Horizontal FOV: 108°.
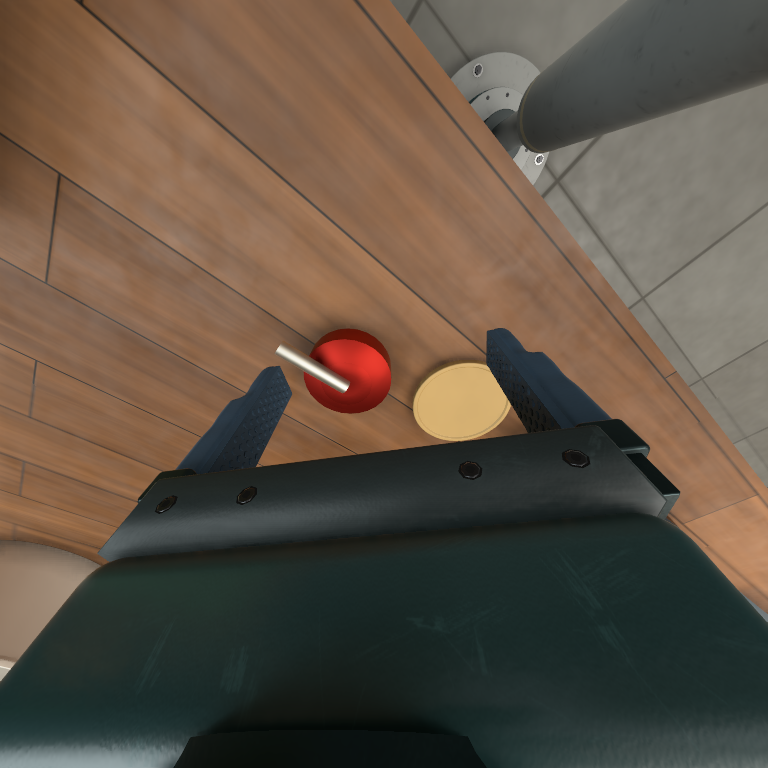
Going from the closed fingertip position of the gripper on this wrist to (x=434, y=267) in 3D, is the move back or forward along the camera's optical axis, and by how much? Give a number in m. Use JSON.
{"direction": "forward", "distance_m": 0.131}

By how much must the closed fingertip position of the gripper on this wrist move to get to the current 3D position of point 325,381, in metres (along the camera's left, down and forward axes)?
(0.060, 0.008, 0.138)

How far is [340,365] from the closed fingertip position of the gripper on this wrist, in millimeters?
150

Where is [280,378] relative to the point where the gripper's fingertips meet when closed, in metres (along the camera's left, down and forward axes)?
(0.056, 0.008, -0.001)

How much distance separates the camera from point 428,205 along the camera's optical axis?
0.833 feet

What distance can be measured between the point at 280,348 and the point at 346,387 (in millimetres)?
77

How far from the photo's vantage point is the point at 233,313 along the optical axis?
0.312m

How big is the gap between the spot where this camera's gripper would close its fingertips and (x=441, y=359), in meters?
0.203

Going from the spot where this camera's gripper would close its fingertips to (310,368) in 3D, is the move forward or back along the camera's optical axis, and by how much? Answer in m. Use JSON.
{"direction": "forward", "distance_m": 0.128}

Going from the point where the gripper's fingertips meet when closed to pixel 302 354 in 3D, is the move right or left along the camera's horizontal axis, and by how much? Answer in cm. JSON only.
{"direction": "left", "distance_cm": 8.1}

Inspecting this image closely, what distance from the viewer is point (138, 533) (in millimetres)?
61

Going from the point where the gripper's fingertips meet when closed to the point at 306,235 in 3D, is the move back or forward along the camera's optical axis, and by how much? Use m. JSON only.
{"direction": "forward", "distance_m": 0.116}

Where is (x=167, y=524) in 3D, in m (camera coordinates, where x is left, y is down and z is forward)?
(0.048, 0.031, 0.061)

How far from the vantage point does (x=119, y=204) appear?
0.840ft

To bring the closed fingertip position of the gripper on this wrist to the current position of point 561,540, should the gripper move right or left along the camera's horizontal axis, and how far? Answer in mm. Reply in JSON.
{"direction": "right", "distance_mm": 29}

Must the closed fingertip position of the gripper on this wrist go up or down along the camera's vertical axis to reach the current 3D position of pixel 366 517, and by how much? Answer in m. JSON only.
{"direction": "down", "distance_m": 0.037}

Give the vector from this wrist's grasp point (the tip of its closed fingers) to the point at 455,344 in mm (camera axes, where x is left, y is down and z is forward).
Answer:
(-86, -36, 177)

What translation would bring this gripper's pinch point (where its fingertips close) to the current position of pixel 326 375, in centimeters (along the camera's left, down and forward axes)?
(5.9, 0.2, 13.5)
